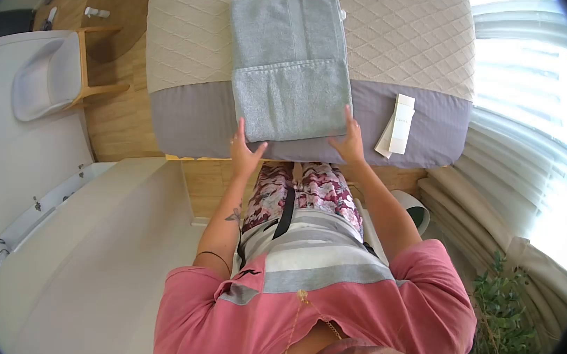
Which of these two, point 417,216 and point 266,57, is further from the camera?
point 417,216

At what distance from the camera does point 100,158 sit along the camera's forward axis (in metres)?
1.256

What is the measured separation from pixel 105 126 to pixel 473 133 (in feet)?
11.036

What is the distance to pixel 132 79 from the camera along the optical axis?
3.520ft

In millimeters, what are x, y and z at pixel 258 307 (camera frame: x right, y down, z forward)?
(-27, 148, 209)

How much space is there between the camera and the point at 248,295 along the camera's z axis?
9.31 inches

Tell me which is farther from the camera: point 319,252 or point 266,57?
point 266,57

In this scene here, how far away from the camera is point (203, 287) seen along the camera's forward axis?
240 millimetres

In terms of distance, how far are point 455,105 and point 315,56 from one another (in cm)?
53.6

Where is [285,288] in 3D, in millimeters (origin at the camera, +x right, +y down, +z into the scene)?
(3, 135, 235)

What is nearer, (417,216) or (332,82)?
(332,82)

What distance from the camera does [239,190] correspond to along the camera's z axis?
0.508 meters

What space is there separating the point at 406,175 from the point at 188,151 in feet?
4.216

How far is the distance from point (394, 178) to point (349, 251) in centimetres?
124.0

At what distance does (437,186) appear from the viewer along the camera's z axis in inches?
46.24

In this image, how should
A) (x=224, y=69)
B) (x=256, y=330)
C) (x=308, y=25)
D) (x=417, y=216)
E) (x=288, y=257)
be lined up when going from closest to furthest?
(x=256, y=330), (x=288, y=257), (x=308, y=25), (x=224, y=69), (x=417, y=216)

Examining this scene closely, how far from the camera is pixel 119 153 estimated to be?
1.285 meters

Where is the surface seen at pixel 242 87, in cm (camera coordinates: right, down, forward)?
(-10.4, -23.2, 51.4)

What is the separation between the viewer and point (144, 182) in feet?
2.938

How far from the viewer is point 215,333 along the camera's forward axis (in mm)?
175

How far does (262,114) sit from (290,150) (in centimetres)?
13.9

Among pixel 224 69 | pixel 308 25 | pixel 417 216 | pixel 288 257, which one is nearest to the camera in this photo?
pixel 288 257

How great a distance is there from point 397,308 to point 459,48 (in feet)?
2.690
